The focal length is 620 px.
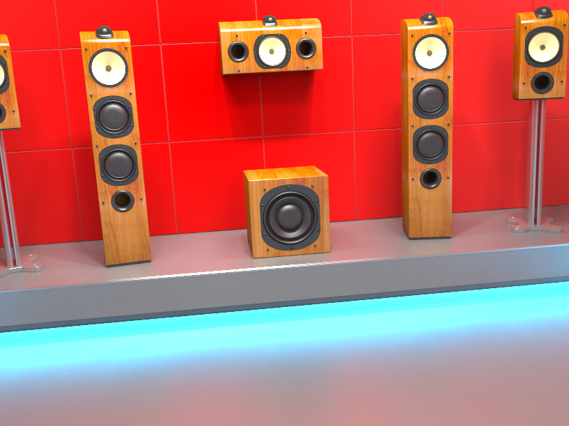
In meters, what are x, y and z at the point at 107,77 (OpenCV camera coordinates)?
(-0.76, -0.58, 2.64)

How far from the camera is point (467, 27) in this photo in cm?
334

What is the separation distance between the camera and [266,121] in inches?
130

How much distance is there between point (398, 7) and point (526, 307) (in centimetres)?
166

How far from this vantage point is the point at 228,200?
3358mm

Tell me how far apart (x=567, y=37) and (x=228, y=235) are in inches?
74.0

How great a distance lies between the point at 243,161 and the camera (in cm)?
333

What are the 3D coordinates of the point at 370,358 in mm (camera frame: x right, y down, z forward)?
(323, 544, 2311)

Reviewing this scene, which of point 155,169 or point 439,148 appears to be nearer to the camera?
point 439,148

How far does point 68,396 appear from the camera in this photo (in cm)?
212

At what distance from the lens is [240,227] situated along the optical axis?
3.40 meters

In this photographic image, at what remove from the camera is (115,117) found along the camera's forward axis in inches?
105

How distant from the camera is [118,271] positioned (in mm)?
2705

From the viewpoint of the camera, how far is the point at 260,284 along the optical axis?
2648mm

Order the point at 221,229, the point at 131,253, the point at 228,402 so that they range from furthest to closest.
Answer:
the point at 221,229 > the point at 131,253 > the point at 228,402

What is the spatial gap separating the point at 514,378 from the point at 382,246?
0.95m

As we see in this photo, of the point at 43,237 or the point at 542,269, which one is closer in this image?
the point at 542,269

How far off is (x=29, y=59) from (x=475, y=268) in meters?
2.38

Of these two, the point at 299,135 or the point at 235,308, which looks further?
the point at 299,135

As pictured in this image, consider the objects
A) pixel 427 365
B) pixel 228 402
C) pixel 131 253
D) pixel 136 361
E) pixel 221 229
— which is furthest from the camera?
pixel 221 229

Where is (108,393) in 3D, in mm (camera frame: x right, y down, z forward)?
(-610, 628, 2132)

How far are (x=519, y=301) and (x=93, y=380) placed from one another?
186cm

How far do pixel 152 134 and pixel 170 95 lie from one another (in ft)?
0.75
